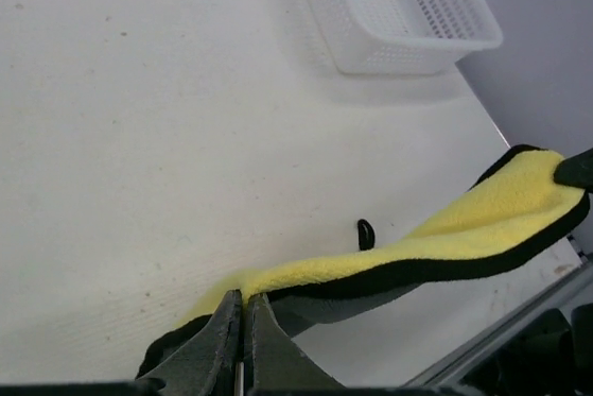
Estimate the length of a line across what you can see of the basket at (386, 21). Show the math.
Actual span ≈ 25.9 cm
Opposite edges: (318, 22), (495, 22)
Apparent span = 495 − 318 = 177 px
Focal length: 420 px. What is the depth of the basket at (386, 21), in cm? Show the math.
Depth = focal length × actual span ÷ apparent span = 420 × 25.9 ÷ 177 = 61.5 cm
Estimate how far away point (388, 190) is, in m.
0.536
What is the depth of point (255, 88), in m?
0.519
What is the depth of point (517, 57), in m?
0.672
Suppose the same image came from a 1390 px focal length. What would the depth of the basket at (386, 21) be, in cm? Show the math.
Depth = focal length × actual span ÷ apparent span = 1390 × 25.9 ÷ 177 = 203.4 cm
